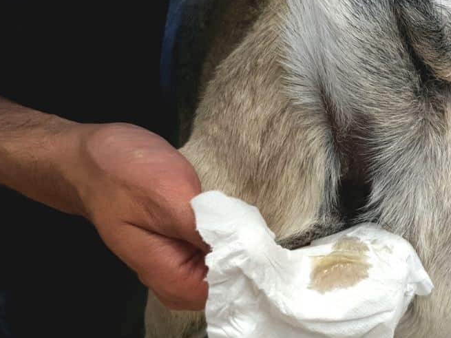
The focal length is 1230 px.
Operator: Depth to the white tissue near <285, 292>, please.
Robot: About 0.722m from the camera.
